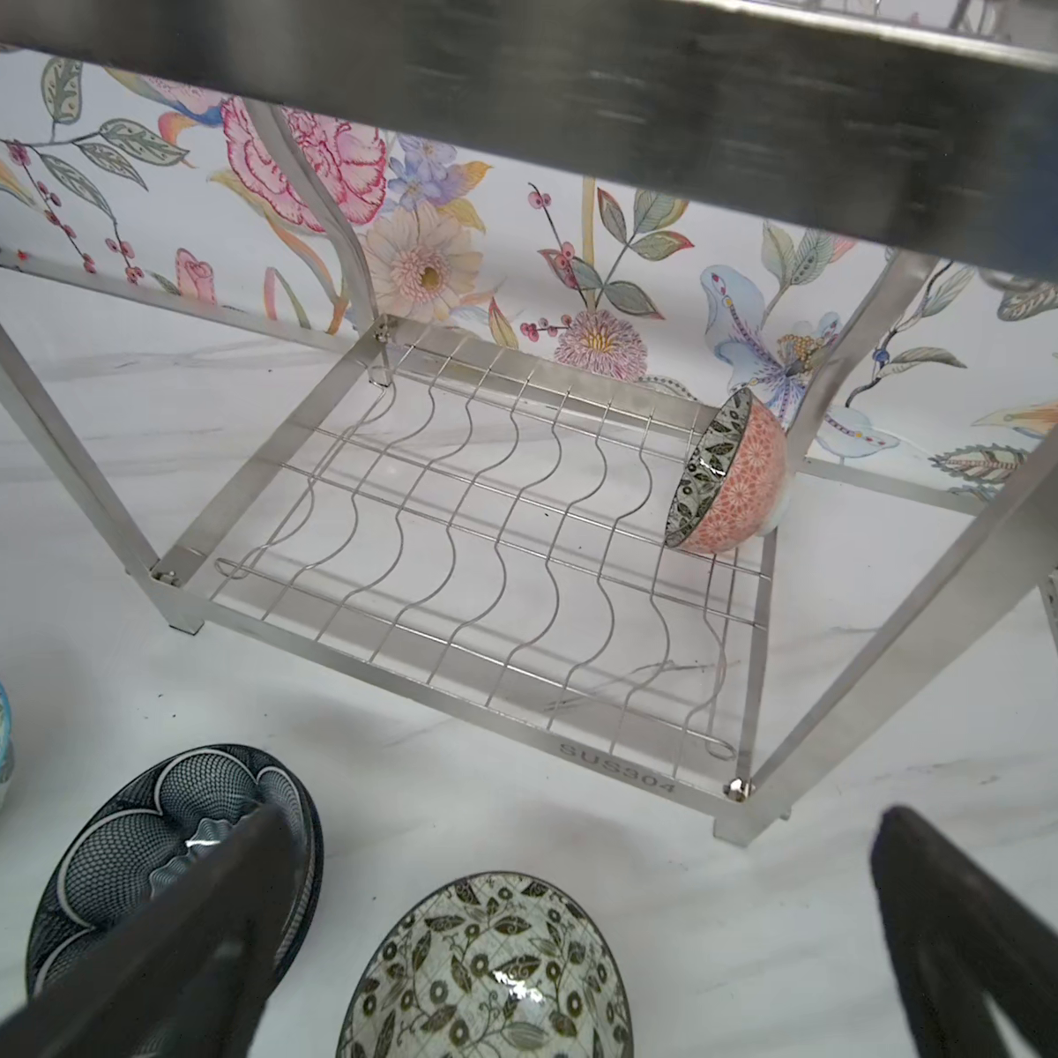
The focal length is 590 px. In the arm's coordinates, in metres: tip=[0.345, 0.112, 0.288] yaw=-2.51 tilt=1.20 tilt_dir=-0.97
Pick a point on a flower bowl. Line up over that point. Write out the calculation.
Flower bowl: pixel (738, 465)
Where the gripper would land: (531, 986)
Offset right in the picture ≈ 0.115 m
Offset up in the picture ≈ 0.230 m
Picture right, in the arm's axes = (cos(yaw), sin(yaw)) = (cos(-2.51), sin(-2.51)) = (-0.807, -0.590)
Picture up, in the arm's axes = (-sin(yaw), cos(yaw)) = (0.590, -0.807)
Move = offset right · picture right + offset up · picture up = 0.115 · (-0.807, -0.590) + 0.230 · (0.590, -0.807) = (0.043, -0.253) m
Target = tip + move = (0.345, 0.112) + (0.043, -0.253) = (0.388, -0.141) m
Distance to move = √(0.043² + (-0.253)²) = 0.257 m
Lined up to begin with (within 0.02 m)? 0.257 ≥ 0.02, so no
